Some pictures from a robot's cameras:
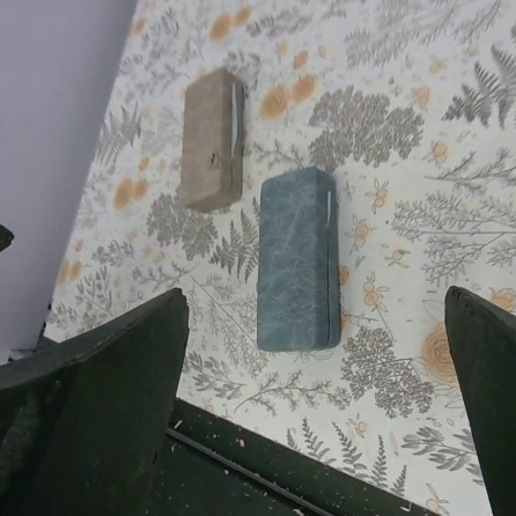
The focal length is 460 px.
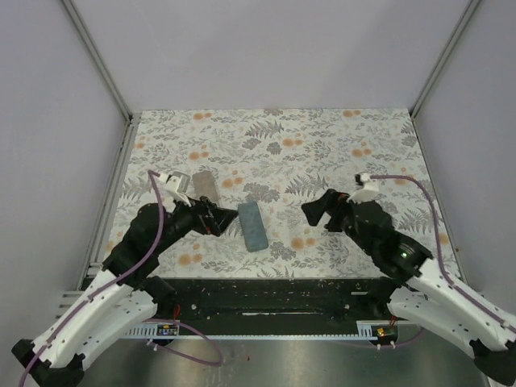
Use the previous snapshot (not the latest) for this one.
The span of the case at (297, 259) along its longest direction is 15.9 centimeters.
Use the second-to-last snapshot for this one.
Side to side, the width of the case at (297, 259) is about 7.4 centimeters.
